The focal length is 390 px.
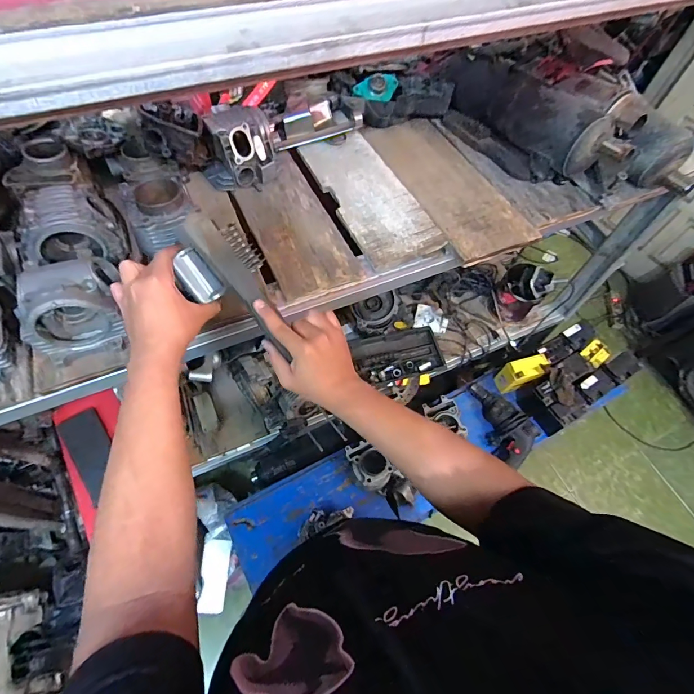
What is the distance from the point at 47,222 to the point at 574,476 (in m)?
1.767

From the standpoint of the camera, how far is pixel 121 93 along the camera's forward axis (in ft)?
0.870

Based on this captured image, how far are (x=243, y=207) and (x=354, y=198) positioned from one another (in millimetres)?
212

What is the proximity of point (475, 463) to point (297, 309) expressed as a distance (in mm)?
353

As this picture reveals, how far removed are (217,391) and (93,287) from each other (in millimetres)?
638

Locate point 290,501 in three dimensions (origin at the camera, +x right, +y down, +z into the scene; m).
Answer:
(-0.149, 0.405, 1.019)

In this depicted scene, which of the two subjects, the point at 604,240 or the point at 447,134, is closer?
the point at 447,134

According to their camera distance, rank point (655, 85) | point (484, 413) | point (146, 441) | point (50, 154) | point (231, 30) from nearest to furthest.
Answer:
point (231, 30), point (146, 441), point (50, 154), point (484, 413), point (655, 85)

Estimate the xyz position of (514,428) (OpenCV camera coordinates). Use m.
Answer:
(0.462, 0.225, 1.069)

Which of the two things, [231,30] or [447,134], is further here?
[447,134]

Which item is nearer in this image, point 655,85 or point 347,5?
point 347,5

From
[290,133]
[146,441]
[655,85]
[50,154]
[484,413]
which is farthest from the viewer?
[655,85]

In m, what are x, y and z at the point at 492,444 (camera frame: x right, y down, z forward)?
(0.415, 0.277, 1.104)

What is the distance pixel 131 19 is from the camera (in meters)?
0.261

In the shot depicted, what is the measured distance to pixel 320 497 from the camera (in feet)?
3.424

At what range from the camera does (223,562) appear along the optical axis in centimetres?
121.5

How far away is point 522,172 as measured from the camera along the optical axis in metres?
0.790

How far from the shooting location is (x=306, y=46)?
11.58 inches

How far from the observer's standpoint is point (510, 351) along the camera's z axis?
1.287 metres

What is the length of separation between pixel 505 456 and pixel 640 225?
0.730 metres

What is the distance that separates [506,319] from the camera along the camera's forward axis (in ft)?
4.158

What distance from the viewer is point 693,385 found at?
5.189 feet

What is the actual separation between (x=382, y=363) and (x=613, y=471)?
1.088 meters
